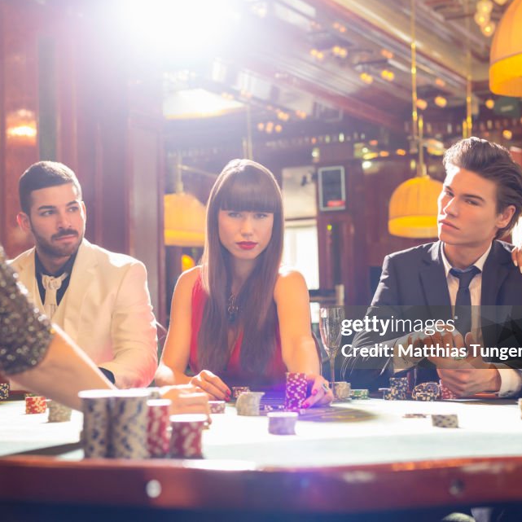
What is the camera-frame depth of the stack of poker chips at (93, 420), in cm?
122.7
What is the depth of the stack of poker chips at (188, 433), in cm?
123.6
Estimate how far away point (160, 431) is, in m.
1.25
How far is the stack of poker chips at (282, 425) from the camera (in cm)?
146.4
